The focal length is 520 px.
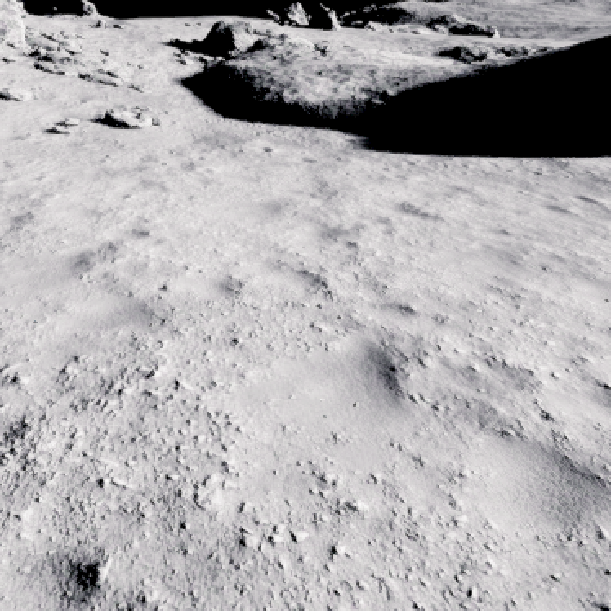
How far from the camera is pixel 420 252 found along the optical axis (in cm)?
776

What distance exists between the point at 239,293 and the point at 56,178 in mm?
6717

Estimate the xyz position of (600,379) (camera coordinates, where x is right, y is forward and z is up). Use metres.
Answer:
(2.57, 4.60, -0.66)

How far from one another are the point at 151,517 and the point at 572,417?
10.4 feet

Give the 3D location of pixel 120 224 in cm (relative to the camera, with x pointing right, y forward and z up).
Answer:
(-287, 808, 124)

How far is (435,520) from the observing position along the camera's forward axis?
9.96 ft

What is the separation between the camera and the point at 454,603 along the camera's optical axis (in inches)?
101

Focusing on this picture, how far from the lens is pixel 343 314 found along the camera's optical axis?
5.61 meters

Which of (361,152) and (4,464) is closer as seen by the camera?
(4,464)

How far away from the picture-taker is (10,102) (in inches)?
655

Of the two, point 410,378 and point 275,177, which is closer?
point 410,378

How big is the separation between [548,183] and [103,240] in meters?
11.5

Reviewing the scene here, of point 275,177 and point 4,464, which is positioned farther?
point 275,177

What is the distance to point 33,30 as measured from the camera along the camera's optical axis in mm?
26237

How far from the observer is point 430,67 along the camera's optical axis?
22894 mm

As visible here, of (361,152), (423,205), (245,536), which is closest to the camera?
(245,536)

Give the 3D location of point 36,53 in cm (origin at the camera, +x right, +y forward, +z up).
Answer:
(-1158, 2273, 1081)

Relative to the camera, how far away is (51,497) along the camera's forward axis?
3087 millimetres

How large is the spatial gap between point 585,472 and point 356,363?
6.33ft

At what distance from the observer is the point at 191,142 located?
15447 mm

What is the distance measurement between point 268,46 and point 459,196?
85.1 ft

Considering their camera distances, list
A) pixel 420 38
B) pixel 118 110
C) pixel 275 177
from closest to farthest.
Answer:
pixel 275 177
pixel 118 110
pixel 420 38

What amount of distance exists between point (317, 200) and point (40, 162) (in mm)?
6334
